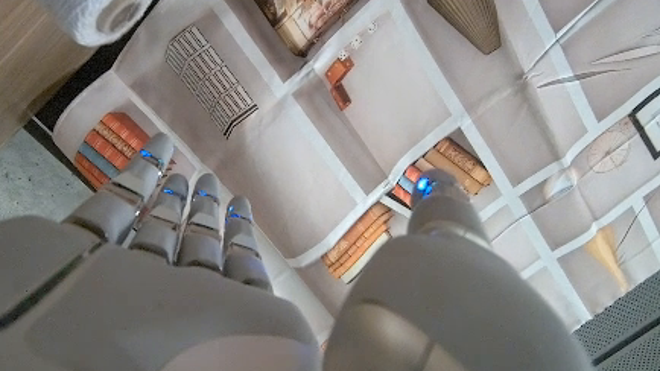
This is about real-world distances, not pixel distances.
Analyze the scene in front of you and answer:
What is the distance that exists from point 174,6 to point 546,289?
2.425 feet

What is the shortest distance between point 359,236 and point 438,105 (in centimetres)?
21.5

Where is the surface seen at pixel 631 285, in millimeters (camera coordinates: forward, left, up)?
(711, -522, -164)

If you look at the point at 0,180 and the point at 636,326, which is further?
the point at 636,326

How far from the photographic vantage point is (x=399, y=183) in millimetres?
549

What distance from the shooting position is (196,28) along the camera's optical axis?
410 mm

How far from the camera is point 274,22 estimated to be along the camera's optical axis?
42.8 centimetres

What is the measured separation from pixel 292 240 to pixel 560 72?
448mm

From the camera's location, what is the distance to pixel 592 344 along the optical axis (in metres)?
1.293

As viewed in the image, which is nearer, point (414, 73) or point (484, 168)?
point (414, 73)

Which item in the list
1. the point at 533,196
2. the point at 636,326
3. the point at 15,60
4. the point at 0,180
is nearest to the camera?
the point at 15,60

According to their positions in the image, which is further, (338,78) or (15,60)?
(338,78)

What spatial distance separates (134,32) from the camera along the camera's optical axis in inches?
16.24

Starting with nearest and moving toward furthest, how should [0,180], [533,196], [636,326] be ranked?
[0,180], [533,196], [636,326]

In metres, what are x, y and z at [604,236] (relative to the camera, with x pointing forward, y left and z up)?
(0.664, -0.449, -0.079)

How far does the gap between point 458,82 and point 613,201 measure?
1.093 feet

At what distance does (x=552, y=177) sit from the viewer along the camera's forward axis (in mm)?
605

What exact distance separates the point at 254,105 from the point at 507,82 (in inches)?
14.44

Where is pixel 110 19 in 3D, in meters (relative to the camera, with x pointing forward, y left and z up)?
(0.135, 0.097, 0.069)

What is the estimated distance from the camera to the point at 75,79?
0.432 metres

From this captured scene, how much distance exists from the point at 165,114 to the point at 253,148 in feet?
0.452

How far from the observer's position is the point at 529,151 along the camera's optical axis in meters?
0.587

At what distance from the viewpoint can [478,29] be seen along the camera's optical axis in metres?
0.512
